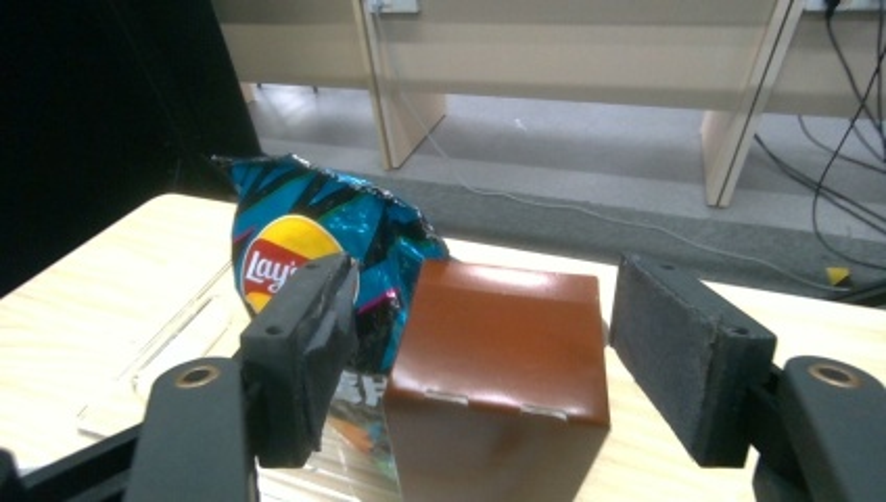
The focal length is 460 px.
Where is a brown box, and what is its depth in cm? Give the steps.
Position in the image: (496, 402)
Endpoints: (389, 381), (604, 381)
Size in pixels = 604 - 389 = 215 px
Physical size ≈ 5.2 cm
Distance = focal length × physical size / size in pixels = 460 × 5.2 / 215 = 11.1 cm
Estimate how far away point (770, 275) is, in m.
1.268
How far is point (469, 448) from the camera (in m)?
0.117
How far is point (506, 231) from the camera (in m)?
1.516
